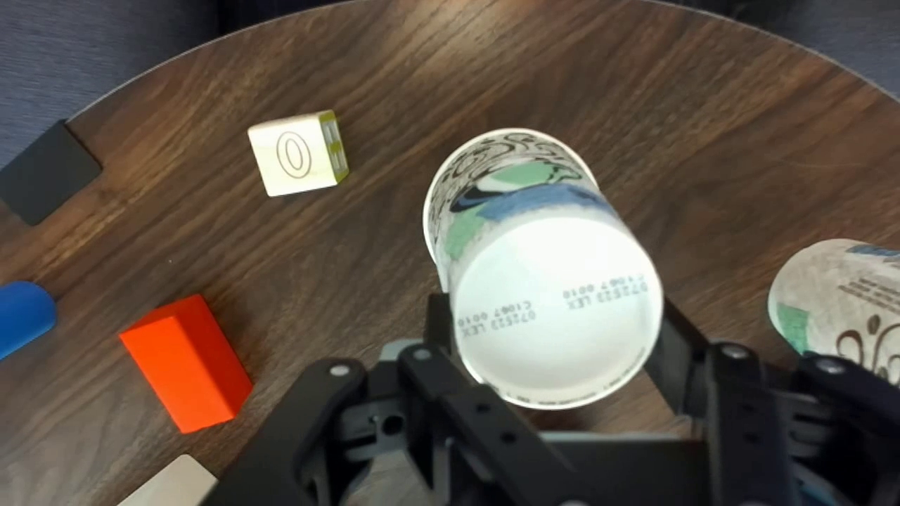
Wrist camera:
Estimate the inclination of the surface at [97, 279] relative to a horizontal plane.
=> roughly 0 deg
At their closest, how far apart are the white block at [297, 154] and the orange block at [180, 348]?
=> roughly 2.9 inches
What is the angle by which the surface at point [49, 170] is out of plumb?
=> roughly 89 deg
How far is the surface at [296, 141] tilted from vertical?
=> roughly 89 deg
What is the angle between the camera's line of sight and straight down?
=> roughly 18 deg
